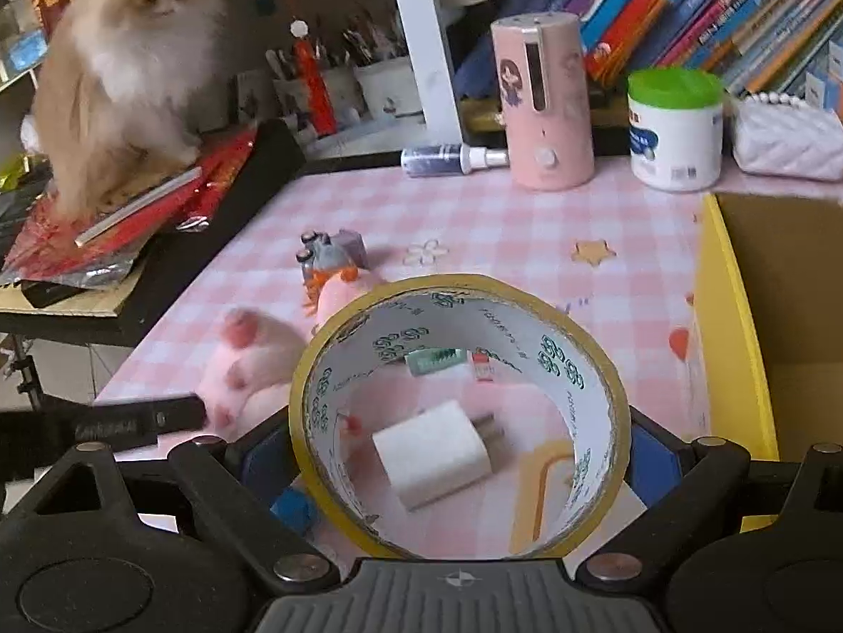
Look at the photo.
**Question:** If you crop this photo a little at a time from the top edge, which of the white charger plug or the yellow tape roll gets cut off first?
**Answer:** the yellow tape roll

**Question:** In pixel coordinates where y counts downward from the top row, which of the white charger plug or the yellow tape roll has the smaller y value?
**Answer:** the yellow tape roll

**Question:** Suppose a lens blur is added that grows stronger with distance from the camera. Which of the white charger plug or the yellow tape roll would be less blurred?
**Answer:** the yellow tape roll

